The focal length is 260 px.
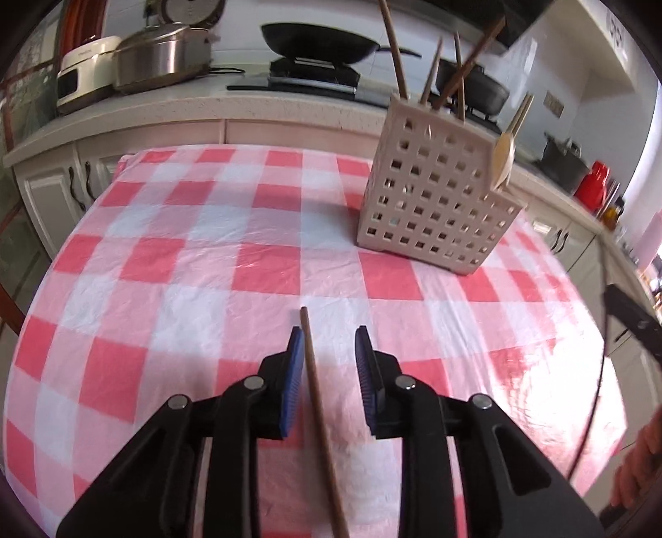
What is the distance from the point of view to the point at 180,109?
300 mm

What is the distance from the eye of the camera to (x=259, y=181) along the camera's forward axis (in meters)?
0.309

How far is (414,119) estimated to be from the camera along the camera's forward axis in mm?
157

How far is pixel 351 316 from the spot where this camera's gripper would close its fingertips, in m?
0.070

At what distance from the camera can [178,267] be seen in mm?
195

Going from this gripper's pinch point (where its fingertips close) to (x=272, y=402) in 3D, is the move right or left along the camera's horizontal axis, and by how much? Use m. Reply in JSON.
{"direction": "left", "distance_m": 0.019}

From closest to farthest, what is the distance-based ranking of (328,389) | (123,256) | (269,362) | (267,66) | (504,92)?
(269,362) < (328,389) < (123,256) < (504,92) < (267,66)

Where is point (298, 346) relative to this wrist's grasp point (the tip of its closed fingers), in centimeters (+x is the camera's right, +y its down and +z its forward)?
(-1.4, -0.2, -1.9)

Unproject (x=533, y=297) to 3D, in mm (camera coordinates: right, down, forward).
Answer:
(280, 34, 270)

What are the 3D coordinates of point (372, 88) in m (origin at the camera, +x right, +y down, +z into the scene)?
(0.145, -0.627, 0.700)

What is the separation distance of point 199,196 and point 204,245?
0.090 m

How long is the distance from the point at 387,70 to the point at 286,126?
69.4 cm

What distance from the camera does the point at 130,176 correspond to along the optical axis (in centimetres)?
27.7

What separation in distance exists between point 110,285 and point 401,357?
25.5 centimetres

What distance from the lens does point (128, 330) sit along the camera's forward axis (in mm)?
146

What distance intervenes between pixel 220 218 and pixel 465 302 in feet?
0.878

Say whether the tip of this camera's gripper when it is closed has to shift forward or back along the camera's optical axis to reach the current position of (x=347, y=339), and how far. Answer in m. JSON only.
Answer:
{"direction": "forward", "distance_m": 0.053}

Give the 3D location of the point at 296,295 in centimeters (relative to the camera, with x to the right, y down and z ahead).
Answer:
(-2.7, 1.8, 20.2)

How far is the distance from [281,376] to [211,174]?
312 millimetres

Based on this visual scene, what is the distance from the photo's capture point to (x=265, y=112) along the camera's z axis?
0.334 m

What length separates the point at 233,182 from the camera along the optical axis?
298mm

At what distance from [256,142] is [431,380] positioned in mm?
426

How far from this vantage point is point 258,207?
0.888ft

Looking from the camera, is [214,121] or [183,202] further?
[214,121]

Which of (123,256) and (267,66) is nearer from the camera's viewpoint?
(123,256)

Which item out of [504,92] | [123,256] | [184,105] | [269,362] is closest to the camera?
[269,362]
